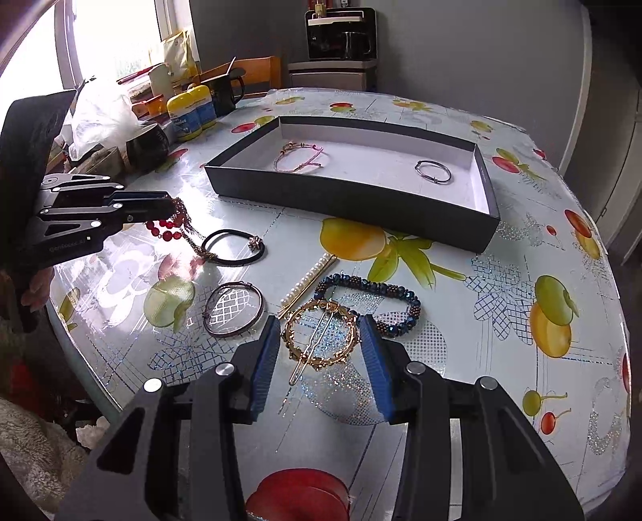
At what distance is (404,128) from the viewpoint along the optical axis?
0.906 ft

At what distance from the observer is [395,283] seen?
0.17 metres

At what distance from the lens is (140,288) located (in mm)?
187

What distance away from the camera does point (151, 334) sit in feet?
0.51

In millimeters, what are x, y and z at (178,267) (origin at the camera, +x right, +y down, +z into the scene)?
(-127, 4, 200)

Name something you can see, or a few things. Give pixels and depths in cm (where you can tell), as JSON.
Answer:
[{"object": "black cord bracelet", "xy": [235, 249]}, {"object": "gold round hair clip", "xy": [321, 335], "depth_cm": 15.2}]

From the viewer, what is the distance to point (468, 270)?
0.566 feet

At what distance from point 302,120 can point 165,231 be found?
25.6 cm

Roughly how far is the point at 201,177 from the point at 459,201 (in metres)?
0.33

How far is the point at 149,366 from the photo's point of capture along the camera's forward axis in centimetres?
13.8

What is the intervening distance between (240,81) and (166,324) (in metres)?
0.63

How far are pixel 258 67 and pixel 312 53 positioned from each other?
2.279ft

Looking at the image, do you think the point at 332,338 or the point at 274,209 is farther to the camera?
the point at 274,209

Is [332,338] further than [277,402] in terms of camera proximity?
Yes

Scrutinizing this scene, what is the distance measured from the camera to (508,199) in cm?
23.0

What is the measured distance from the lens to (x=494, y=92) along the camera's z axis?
2.779 ft

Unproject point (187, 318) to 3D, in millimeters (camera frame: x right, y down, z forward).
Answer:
(-99, 42, 165)

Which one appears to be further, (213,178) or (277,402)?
(213,178)
